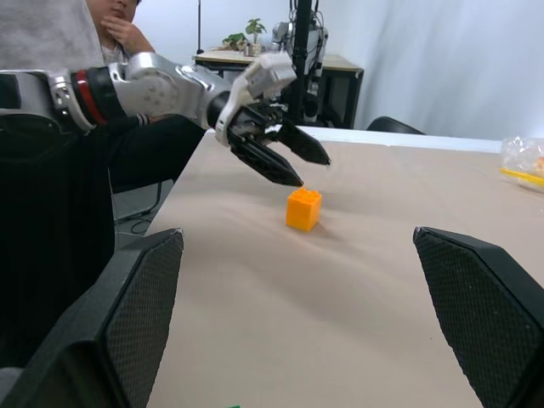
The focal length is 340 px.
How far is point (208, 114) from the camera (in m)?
0.374
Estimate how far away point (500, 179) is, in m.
0.590
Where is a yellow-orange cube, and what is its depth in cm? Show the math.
Position in the image: (303, 203)
Opposite edges: (300, 228), (306, 190)
Span in pixels = sqrt((306 - 300)^2 + (228 - 190)^2) = 38 px
Real span: about 4.4 cm
Depth = focal length * real span / span in pixels = 340 * 4.4 / 38 = 39.4 cm
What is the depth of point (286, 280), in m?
0.302
